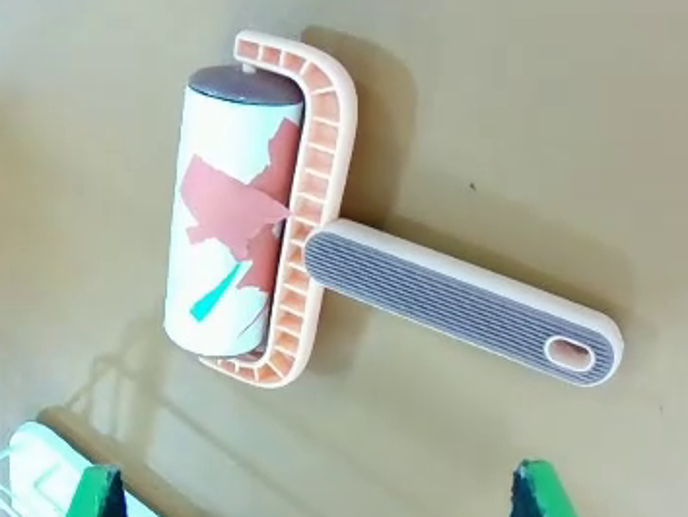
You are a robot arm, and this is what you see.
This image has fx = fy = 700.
Does the gap between the lens and the point at (x=409, y=156) exceed 100 millimeters?
Answer: Yep.
please estimate depth for the lint roller near (x=296, y=234)
Use mm.
Answer: 249 millimeters.
Who's farther from the camera here, the point at (x=446, y=484) or the point at (x=566, y=193)?
Answer: The point at (x=446, y=484).
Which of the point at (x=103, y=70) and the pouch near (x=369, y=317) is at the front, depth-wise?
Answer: Can't see any pouch.
